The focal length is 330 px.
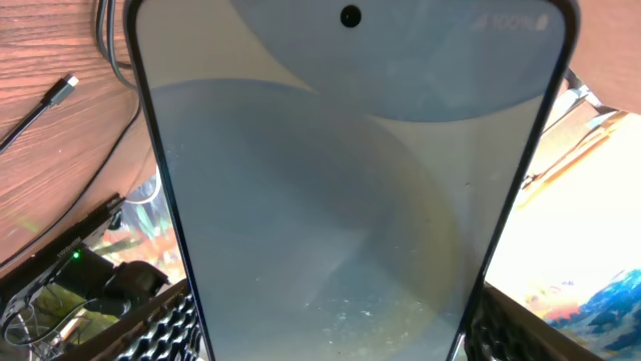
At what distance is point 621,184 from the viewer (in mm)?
934

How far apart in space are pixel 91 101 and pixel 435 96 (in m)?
0.375

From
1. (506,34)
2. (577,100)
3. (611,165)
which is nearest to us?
(506,34)

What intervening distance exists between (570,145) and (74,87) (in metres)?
1.100

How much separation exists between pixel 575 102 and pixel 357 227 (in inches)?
40.70

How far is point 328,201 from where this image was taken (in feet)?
0.243

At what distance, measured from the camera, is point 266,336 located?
0.312 feet

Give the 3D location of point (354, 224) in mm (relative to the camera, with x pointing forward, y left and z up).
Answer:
(77, -8, -10)

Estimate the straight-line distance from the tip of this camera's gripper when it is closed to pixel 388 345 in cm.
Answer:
2.5

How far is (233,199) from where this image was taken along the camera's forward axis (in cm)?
7.5

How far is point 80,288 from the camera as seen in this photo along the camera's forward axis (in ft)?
1.571

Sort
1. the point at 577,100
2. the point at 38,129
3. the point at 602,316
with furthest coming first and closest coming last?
the point at 602,316 → the point at 577,100 → the point at 38,129

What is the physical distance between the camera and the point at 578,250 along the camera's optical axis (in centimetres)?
105.6

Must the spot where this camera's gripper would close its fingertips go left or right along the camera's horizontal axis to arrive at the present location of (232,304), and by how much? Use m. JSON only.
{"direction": "left", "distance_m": 0.024}

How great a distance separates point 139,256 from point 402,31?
1449 mm

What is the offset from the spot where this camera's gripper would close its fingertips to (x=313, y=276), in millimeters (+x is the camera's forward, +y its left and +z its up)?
(-10, 1, 9)

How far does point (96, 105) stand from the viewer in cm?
34.2

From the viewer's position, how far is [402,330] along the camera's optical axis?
3.61 inches

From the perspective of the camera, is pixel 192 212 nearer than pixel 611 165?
Yes

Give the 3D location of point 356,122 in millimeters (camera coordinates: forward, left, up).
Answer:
(65, -7, 12)

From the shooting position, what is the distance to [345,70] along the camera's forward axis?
0.199 ft

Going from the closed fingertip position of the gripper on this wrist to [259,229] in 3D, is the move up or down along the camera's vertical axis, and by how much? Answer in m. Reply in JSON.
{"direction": "up", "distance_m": 0.022}

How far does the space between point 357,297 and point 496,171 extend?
0.154ft

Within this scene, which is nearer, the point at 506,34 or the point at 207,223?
the point at 506,34

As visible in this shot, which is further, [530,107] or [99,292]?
[99,292]

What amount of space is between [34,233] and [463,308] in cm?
52.6

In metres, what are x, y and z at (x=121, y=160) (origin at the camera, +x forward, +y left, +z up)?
(0.521, 0.322, 0.033)
